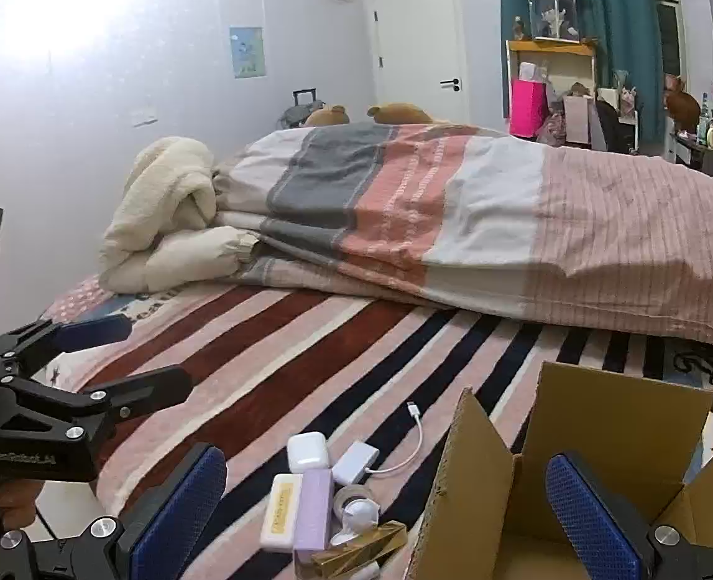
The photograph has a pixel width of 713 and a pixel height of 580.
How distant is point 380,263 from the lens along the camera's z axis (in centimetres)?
63.6

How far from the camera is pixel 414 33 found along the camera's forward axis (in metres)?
2.789

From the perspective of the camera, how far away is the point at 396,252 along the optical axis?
61.2 cm

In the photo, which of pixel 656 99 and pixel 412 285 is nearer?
pixel 412 285

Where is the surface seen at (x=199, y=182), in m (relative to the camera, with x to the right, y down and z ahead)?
(-0.345, -0.245, 0.775)

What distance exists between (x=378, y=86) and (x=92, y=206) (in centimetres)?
265.0

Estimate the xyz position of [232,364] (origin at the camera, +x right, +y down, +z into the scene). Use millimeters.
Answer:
(-182, 105, 531)

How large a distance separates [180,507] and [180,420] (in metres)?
0.415

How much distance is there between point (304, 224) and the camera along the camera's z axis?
71.6 centimetres

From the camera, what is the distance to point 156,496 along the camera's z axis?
0.260 ft

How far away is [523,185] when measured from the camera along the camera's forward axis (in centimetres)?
55.6

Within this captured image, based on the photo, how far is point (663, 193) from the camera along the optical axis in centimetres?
41.3

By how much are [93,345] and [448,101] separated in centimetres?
329.7

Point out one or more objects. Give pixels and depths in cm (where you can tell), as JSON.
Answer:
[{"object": "open cardboard box", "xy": [562, 544]}, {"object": "tape roll", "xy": [352, 496], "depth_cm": 31.9}, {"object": "gold box", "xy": [359, 549], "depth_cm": 24.8}, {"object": "white earbud case", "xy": [307, 452], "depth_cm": 37.0}, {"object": "cream rectangular case", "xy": [281, 511], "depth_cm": 30.4}, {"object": "lilac box", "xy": [314, 507], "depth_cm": 28.4}]

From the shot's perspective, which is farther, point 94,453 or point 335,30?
point 335,30

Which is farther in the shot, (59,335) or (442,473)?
(59,335)

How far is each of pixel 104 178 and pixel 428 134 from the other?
1.967 m

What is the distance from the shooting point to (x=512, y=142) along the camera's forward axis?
663mm
